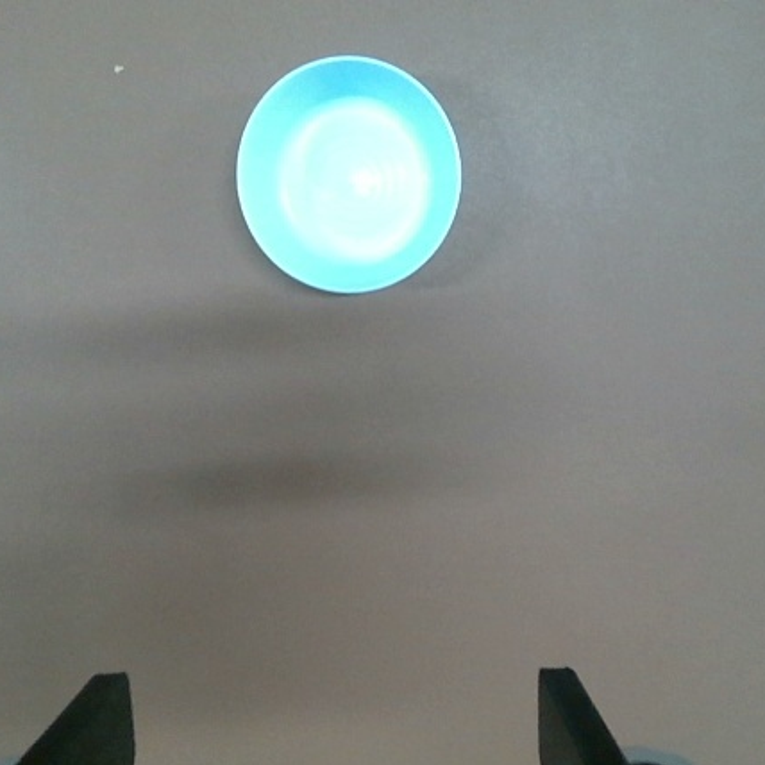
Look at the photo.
Prompt: how much up/down does the arm need to go, in the end effector's frame, to face the blue bowl at pixel x=349, y=174 straight on
Response: 0.183 m up

Prompt: How deep is the blue bowl at pixel x=349, y=174 relative to the fingertips, in the gripper's pointing direction?
Response: 0.269 m

